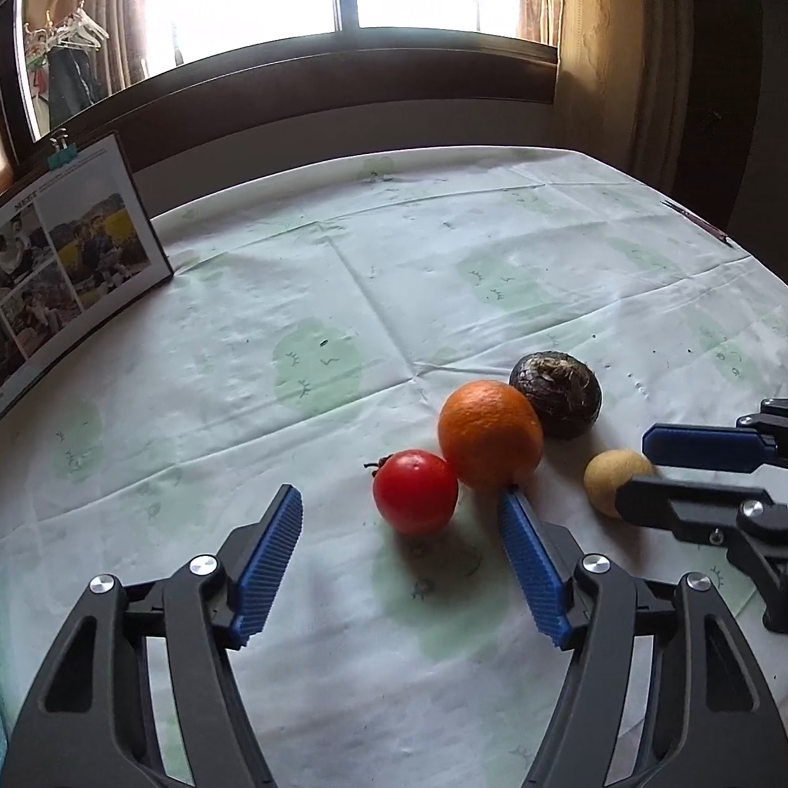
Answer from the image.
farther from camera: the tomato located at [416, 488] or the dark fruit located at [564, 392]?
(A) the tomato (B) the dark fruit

(B)

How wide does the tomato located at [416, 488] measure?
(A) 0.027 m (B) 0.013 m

(A)

